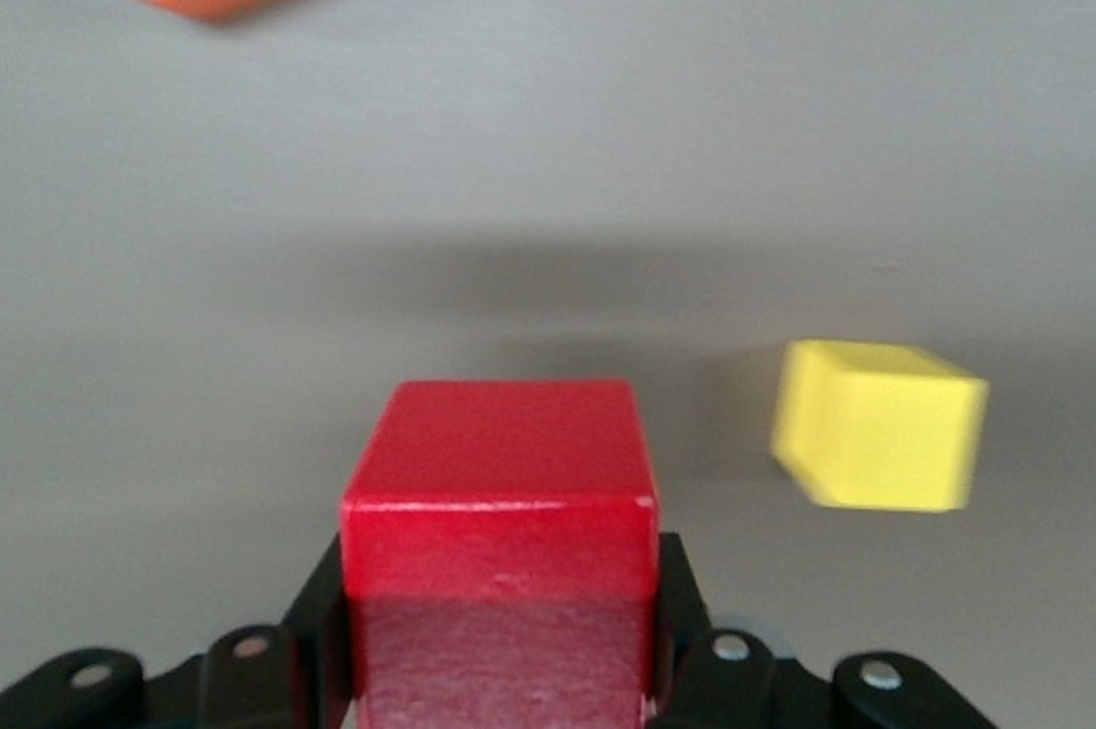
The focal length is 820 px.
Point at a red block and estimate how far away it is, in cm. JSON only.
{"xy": [499, 524], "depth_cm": 12.8}
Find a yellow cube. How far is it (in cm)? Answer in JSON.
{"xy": [877, 430], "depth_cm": 26.3}
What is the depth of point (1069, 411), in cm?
33.4
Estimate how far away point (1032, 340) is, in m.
0.327
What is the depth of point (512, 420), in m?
0.157
